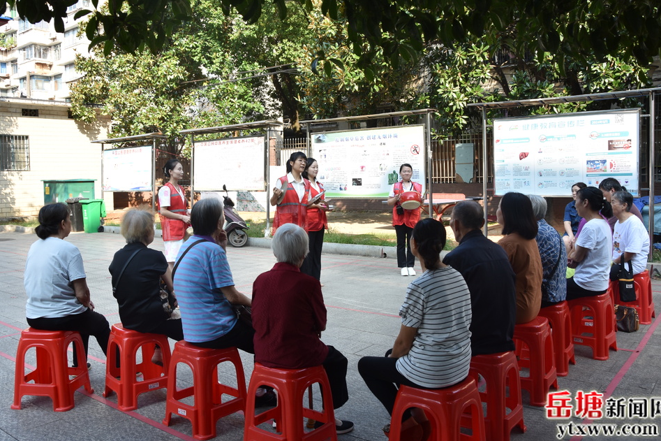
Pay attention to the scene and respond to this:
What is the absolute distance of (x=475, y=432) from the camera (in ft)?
9.76

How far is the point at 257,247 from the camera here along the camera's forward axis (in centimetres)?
1246

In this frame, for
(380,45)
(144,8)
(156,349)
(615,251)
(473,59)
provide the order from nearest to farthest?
1. (144,8)
2. (380,45)
3. (156,349)
4. (615,251)
5. (473,59)

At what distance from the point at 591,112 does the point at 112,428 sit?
7851 millimetres

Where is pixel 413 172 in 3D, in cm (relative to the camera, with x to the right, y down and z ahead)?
(151, -88, 1042)

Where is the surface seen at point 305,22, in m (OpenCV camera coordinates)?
(-0.78, -6.16, 17.69)

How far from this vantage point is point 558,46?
3.62 meters

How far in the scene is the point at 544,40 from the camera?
3.60 metres

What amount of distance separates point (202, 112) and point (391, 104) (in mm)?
6516

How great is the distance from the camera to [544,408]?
12.6 feet

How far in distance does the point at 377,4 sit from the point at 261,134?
9.91 metres

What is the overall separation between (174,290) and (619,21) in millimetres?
3108

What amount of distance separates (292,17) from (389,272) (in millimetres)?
11379

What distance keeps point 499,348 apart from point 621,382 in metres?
1.58

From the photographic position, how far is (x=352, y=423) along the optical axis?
140 inches

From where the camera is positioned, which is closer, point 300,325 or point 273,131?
point 300,325

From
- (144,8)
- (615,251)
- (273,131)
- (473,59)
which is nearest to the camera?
(144,8)

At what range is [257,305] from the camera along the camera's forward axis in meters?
3.21

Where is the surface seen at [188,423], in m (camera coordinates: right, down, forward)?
(-0.93, 1.32, 3.71)

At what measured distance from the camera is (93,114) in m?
20.3

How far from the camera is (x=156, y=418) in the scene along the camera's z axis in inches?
149

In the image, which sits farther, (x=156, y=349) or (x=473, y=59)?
(x=473, y=59)

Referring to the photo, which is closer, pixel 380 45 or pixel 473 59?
pixel 380 45
